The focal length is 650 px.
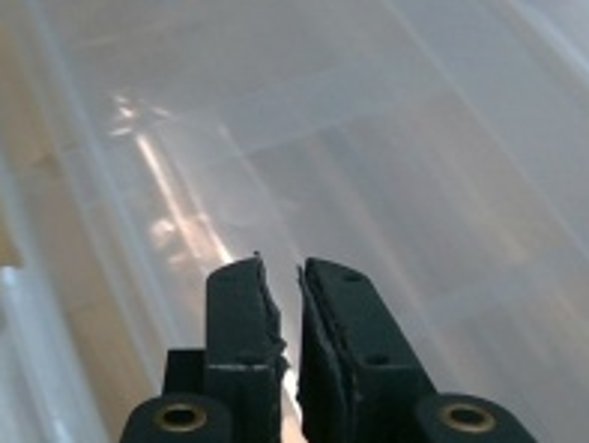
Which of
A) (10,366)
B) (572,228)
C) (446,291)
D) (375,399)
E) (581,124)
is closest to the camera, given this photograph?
(375,399)

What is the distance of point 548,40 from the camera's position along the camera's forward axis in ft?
1.424

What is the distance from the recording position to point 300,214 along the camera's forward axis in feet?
1.100

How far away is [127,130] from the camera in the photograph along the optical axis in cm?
35.0

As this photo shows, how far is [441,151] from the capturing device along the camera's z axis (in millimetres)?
370

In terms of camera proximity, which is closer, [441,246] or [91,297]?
[91,297]

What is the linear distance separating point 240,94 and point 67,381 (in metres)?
0.236

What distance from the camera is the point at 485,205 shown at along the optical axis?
0.354m

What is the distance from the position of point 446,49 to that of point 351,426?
14.69 inches

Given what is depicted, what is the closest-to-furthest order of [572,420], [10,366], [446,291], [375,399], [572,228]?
[375,399], [10,366], [572,420], [446,291], [572,228]

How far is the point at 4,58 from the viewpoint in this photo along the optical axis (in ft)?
1.215

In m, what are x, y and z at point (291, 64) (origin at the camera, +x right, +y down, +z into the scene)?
(-0.003, -0.092, 0.393)

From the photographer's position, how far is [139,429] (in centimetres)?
6.7

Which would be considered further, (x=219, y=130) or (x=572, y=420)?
(x=219, y=130)

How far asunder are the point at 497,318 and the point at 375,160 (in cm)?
10.5

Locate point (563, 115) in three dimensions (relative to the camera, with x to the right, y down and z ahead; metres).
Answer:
(0.154, -0.060, 0.398)

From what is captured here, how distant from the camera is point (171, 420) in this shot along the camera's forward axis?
0.071 meters

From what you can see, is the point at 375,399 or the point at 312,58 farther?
the point at 312,58

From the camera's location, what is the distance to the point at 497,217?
35.1 centimetres

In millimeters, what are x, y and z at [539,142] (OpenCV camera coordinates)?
(136, -43, 384)

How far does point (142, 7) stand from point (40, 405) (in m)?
0.299

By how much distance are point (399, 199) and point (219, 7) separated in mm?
171

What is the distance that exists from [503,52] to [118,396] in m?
0.310
